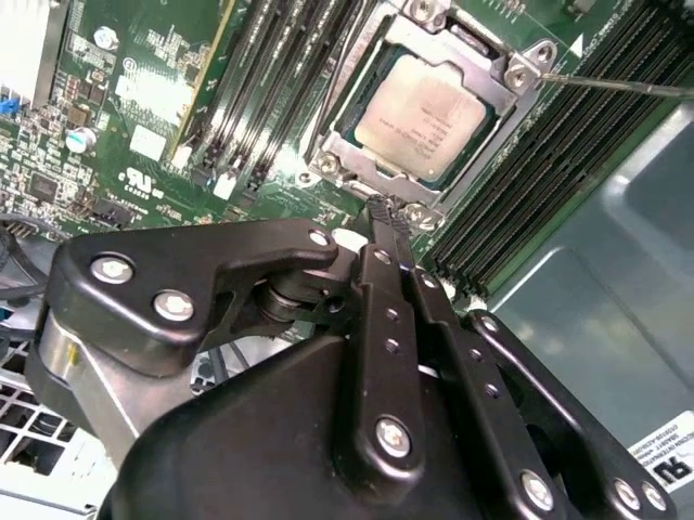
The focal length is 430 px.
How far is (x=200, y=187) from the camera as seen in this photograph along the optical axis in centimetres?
19.8

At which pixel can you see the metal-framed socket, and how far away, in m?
[510, 76], 0.166 m

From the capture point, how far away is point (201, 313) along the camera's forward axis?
0.236ft

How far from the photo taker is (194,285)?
0.077m

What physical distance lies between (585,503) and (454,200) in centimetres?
14.2

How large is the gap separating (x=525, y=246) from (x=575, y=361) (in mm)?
63

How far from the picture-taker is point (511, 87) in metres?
0.169

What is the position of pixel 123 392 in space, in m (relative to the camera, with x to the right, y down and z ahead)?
(-0.034, 0.021, 0.066)

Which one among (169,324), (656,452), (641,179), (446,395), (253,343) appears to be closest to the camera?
(169,324)

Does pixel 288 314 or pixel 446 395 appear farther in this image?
pixel 288 314

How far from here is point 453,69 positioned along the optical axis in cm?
16.4

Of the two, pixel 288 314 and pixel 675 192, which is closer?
pixel 288 314

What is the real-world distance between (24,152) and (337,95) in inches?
5.55

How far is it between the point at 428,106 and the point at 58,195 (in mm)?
173

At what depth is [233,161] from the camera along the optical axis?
0.184 meters

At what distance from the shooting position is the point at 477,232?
0.683 ft

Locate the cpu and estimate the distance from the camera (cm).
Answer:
[423, 114], 17.2 cm

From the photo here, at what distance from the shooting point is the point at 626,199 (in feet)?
0.615

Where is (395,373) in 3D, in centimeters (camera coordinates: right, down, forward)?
(0.9, 2.0, 7.6)
